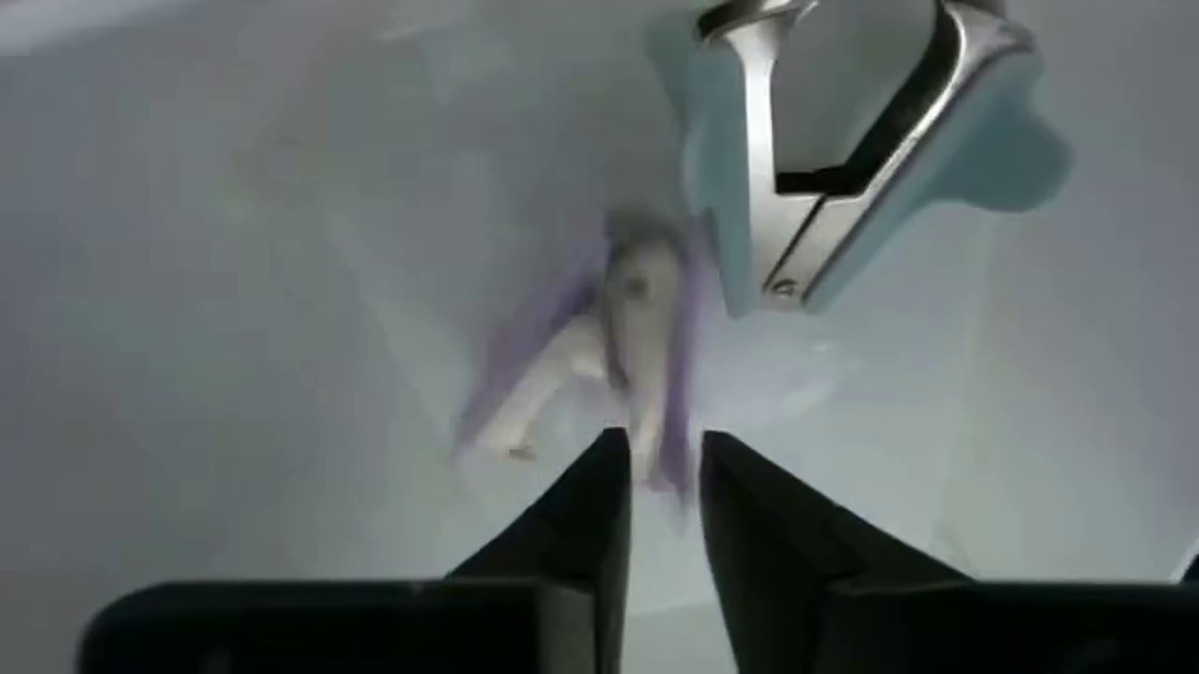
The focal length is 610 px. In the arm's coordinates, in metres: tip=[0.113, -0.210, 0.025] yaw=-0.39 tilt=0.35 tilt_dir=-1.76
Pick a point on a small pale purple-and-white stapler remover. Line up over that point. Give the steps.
Small pale purple-and-white stapler remover: at (600, 356)
Spot straight below the gripper: (643, 358)
Gap right in the image ≈ -0.009 m
Gap up in the image ≈ -0.001 m
Image right, in the arm's axes = (cos(yaw), sin(yaw)) = (cos(-0.39), sin(-0.39)) = (0.925, -0.380)
Image up, in the arm's axes = (-sin(yaw), cos(yaw)) = (0.380, 0.925)
Move = gap right × image right + gap up × image up = -0.009 × (0.925, -0.380) + (-0.001) × (0.380, 0.925) = (-0.009, 0.002) m
New position = tip + move = (0.113, -0.210) + (-0.009, 0.002) = (0.104, -0.208) m
Distance to move = √((-0.009)² + 0.002²) = 0.009 m
Already lined up (within 0.02 m)? 0.009 < 0.02, so yes
